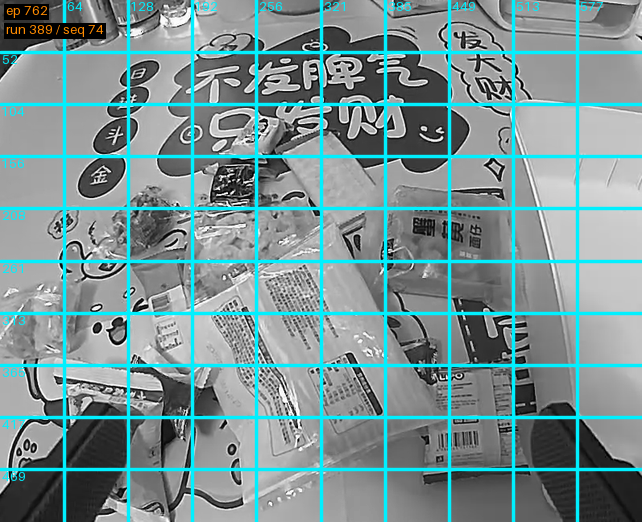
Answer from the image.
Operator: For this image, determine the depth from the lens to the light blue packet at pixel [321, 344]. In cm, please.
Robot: roughly 28.5 centimeters
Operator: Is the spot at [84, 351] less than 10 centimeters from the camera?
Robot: no
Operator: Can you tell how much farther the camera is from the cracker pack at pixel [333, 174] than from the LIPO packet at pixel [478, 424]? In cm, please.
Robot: roughly 13.5 centimeters
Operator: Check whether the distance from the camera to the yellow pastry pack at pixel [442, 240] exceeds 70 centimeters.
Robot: no
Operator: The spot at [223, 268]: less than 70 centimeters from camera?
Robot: yes
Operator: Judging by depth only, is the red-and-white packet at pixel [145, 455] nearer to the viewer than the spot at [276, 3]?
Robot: yes
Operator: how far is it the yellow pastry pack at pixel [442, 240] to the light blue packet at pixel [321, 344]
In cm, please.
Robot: roughly 11.4 centimeters
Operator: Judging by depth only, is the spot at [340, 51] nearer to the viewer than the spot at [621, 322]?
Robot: no
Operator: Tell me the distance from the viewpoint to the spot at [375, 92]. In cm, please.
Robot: roughly 50.5 centimeters
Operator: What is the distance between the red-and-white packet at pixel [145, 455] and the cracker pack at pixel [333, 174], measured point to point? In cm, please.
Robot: roughly 26.5 centimeters
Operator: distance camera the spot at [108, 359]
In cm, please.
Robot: roughly 34.1 centimeters
